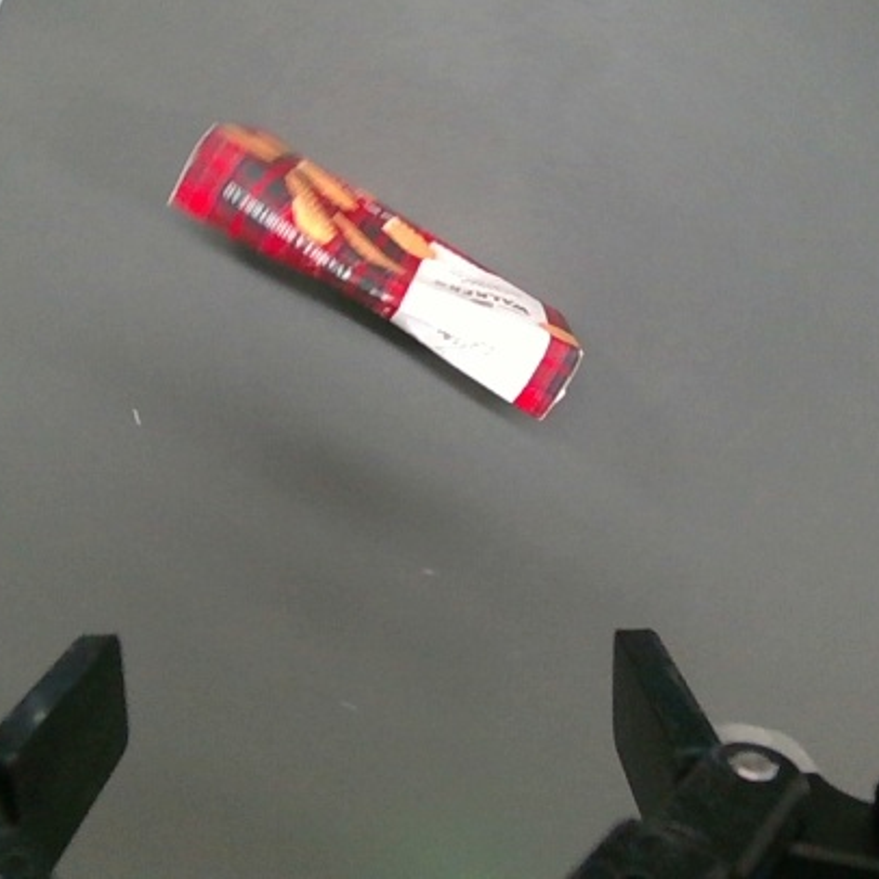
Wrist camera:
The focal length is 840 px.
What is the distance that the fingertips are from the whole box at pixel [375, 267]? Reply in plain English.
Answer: It measures 266 mm.
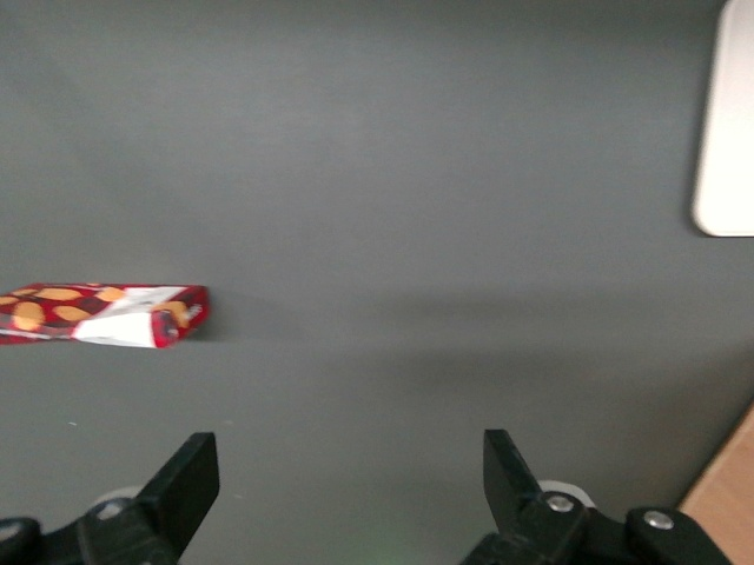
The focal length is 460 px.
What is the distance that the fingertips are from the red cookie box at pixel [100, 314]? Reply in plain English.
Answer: It measures 438 mm.
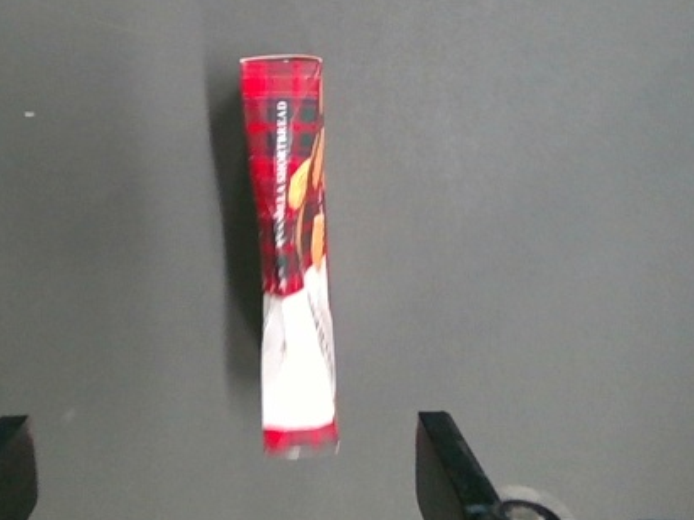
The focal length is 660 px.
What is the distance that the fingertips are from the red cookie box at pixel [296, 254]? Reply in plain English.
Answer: It measures 180 mm.
